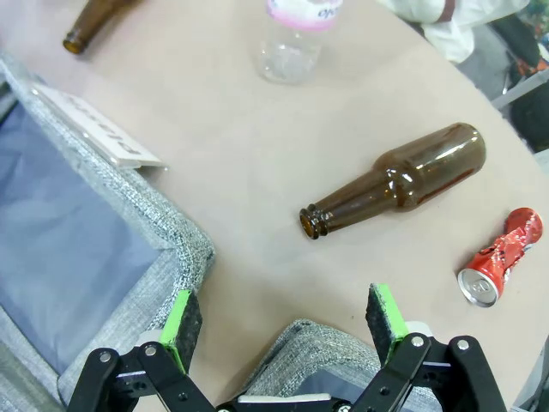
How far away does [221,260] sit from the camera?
0.818 ft

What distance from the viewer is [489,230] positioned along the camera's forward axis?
29.7 cm

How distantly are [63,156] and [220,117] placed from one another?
14.9cm

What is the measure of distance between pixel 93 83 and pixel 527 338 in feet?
1.959

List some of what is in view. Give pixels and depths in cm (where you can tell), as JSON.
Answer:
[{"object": "crushed red can", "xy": [502, 258], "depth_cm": 25.3}, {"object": "brown glass bottle", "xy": [399, 180]}]

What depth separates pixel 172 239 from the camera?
153mm

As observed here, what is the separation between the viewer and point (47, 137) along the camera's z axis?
0.751ft

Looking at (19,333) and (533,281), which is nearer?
(19,333)

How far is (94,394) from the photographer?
0.067 metres

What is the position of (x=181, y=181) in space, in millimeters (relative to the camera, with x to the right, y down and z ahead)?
(-79, -26, 252)

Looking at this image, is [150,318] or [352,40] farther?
[352,40]

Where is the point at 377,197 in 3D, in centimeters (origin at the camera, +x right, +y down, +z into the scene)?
(8.1, -1.1, 23.9)

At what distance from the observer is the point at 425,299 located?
0.898ft

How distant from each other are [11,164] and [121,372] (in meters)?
0.267

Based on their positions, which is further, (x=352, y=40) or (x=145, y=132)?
(x=352, y=40)

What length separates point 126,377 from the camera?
0.267ft

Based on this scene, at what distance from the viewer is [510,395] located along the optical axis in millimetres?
281

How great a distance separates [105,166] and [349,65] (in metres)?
0.254
